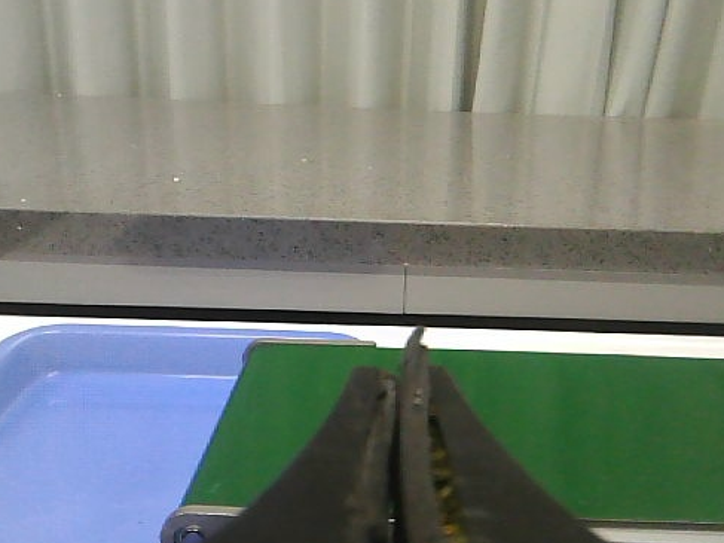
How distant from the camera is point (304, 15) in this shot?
1163 millimetres

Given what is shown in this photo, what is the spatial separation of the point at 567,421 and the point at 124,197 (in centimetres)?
44.8

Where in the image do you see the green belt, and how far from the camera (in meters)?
(638,430), 0.369 meters

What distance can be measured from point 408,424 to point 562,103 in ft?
3.818

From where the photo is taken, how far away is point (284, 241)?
2.020 ft

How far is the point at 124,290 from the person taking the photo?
0.644 meters

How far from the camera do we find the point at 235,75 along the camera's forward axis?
3.970ft

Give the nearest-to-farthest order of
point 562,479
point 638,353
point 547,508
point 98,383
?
1. point 547,508
2. point 562,479
3. point 98,383
4. point 638,353

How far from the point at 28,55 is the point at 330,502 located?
131.3cm

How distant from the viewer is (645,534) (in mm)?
304

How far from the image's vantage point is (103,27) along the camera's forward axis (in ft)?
3.924

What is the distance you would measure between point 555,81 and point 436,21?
0.710ft

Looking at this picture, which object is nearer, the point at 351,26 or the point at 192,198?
the point at 192,198

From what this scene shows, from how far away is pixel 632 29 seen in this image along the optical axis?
1123 millimetres

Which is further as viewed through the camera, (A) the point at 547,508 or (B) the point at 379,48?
(B) the point at 379,48

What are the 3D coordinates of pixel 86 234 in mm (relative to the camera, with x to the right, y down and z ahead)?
(-227, -31, 619)

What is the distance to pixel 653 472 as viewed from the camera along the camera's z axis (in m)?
0.338

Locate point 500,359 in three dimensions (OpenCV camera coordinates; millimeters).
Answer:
(83, 53, 437)

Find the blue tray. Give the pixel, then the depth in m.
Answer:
[57,475], 0.437 m
